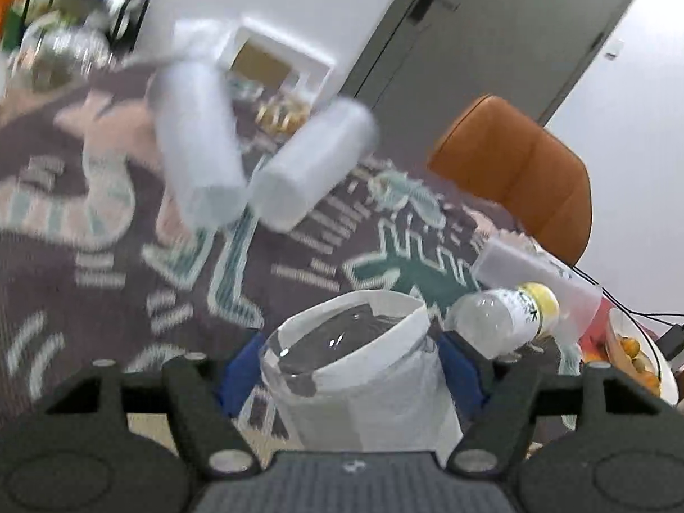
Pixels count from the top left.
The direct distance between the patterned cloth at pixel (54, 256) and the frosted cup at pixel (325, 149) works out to 251 millimetres.
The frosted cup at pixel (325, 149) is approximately 59 millimetres in width.
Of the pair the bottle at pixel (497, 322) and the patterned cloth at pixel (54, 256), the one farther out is the bottle.
